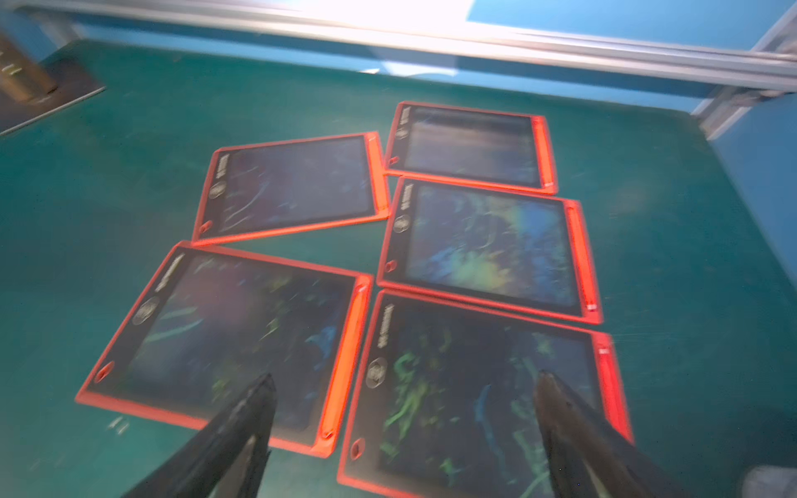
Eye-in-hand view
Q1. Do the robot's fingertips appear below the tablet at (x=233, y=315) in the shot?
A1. yes

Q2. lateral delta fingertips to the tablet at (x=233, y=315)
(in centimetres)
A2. left 17.3 cm

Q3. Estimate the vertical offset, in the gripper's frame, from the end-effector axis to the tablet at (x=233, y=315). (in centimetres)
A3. down 10.6 cm

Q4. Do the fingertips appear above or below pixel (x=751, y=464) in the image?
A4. above

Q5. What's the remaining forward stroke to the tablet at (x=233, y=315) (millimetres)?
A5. 156 mm

